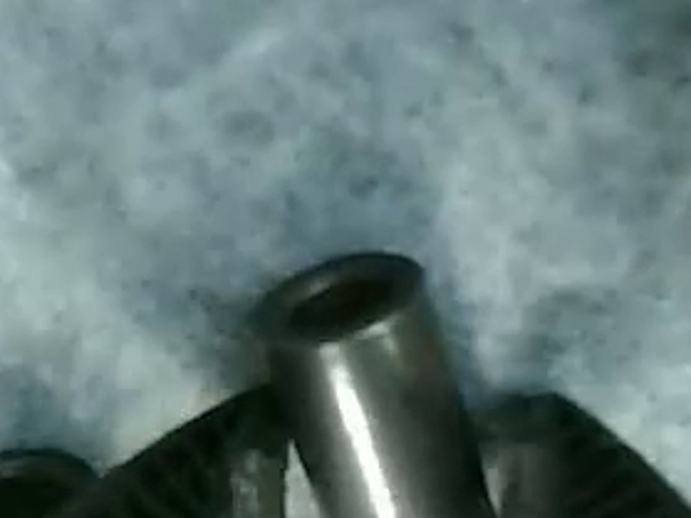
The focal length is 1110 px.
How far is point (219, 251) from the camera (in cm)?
11.6
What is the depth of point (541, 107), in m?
0.109
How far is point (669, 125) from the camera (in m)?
0.109
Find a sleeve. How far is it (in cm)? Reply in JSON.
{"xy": [375, 407], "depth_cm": 10.2}
